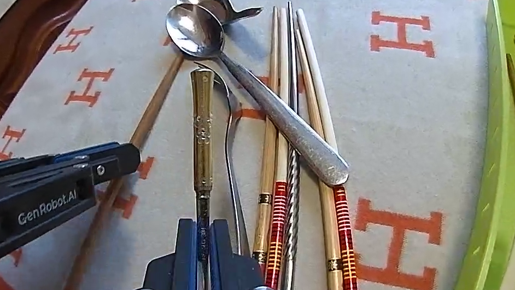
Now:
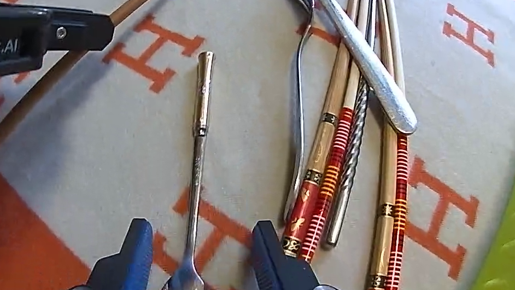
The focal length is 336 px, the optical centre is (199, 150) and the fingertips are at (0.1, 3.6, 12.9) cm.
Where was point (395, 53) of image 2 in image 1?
[320, 101]
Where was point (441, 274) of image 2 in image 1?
out of view
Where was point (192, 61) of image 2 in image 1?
[147, 182]
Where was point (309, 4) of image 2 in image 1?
[232, 87]
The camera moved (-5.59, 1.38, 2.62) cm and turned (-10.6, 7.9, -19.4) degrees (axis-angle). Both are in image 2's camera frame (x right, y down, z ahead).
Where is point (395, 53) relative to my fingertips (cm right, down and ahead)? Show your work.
Same point in image 1: (320, 101)
Lens distortion: too large to triangulate
Estimated depth ~ 16.2 cm
Right of the camera ~ 11.2 cm
Down from the camera ~ -5.5 cm
Offset = (right, down, depth) - fingertips = (11.2, -5.5, 16.2) - (0.1, 3.6, 12.9) = (11.1, -9.1, 3.3) cm
Between the fingers? no
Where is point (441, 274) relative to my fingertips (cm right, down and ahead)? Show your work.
Same point in image 1: out of view, so can't triangulate
Estimated depth ~ 11.5 cm
Right of the camera ~ 11.0 cm
Down from the camera ~ 5.7 cm
Offset = (right, down, depth) - fingertips = (11.0, 5.7, 11.5) - (0.1, 3.6, 12.9) = (10.9, 2.1, -1.4) cm
Between the fingers? no
